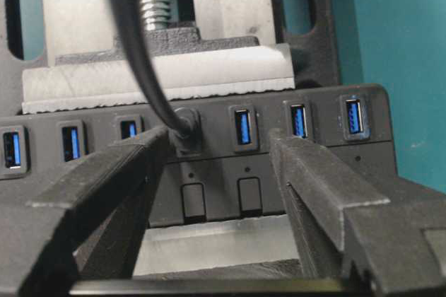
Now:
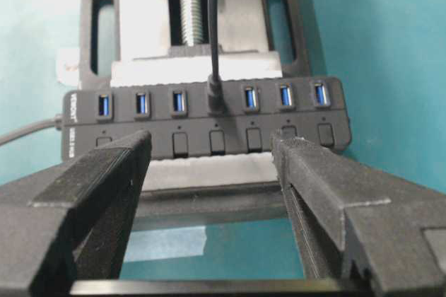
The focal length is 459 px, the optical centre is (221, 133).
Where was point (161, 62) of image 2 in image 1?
[102, 67]
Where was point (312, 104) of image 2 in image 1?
[340, 134]
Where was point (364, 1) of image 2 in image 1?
out of view
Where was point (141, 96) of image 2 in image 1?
[71, 129]
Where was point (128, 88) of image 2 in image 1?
[51, 115]
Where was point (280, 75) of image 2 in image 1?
[291, 85]
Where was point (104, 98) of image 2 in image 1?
[14, 135]
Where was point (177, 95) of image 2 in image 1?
[129, 125]
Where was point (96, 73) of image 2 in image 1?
[20, 57]
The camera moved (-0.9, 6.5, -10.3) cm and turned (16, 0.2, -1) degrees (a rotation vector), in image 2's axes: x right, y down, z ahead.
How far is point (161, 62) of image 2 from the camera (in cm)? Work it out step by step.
In image 1: (102, 67)
Lens distortion: small
With the camera's turn undone = (102, 67) rotated by (-16, -0.2, 1) degrees = (101, 194)
Disparity in y = 194 − 62 = 132 px
Pixels from centre = 194 − 133 = 61 px
Depth = (focal length × move down − pixels from centre × move ahead) ÷ disparity = (459 × 6.5 − 61 × (-10.3)) ÷ 132 = (2983.5 − (-628.3)) ÷ 132 = 3611.8 ÷ 132 = 27.4 cm
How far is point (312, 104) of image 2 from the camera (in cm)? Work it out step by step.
In image 1: (340, 134)
Lens distortion: small
With the camera's turn undone = (340, 134) rotated by (-16, -0.2, 1) degrees = (342, 268)
Disparity in y = 268 − 104 = 164 px
Pixels from centre = 268 − 133 = 135 px
Depth = (focal length × move down − pixels from centre × move ahead) ÷ disparity = (459 × 6.5 − 135 × (-10.3)) ÷ 164 = (2983.5 − (-1390.5)) ÷ 164 = 4374 ÷ 164 = 26.7 cm
